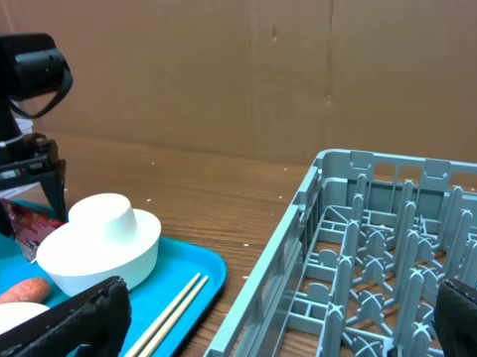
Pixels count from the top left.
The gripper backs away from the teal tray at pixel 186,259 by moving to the right.
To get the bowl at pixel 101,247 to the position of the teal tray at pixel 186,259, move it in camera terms 64 millimetres to the right, 29 millimetres down and 68 millimetres forward.
